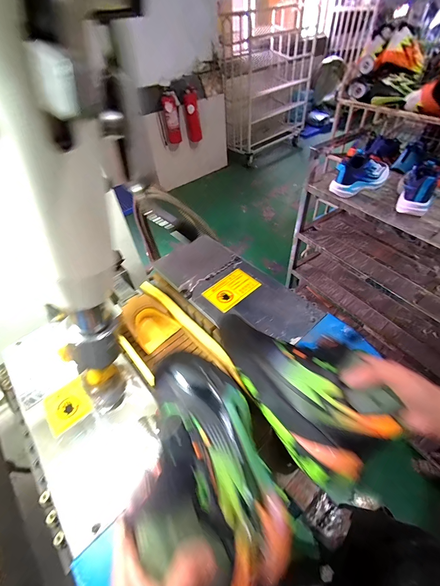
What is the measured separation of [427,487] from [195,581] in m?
1.355

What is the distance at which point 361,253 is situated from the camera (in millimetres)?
977

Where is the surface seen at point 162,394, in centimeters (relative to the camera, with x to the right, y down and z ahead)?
(-7.1, 12.5, 32.7)

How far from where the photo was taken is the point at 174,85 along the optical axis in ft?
7.290

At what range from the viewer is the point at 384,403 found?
309 millimetres

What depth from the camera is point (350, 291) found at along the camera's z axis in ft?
3.720

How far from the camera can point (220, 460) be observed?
0.894 ft

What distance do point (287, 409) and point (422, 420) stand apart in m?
0.155

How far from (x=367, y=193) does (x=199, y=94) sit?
2207 mm

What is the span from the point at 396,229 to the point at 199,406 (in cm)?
76.2

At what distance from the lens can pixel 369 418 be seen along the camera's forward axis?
293 mm

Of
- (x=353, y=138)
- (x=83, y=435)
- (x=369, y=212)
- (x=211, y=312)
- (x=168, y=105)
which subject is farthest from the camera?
(x=168, y=105)

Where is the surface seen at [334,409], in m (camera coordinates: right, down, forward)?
(0.129, 0.132, 0.298)

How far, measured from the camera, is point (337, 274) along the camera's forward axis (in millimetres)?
1194

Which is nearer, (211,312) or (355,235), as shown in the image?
(211,312)

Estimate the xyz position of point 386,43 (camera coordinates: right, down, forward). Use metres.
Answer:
(0.543, -0.811, 0.859)

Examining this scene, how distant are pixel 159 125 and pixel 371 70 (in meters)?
1.935

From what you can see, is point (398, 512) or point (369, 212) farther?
point (398, 512)

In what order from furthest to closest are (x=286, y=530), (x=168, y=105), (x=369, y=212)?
(x=168, y=105)
(x=369, y=212)
(x=286, y=530)

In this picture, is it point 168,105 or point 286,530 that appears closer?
point 286,530

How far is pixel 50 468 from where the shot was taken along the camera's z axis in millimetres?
418

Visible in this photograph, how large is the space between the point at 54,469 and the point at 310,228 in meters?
1.111

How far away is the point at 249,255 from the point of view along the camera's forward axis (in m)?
2.261
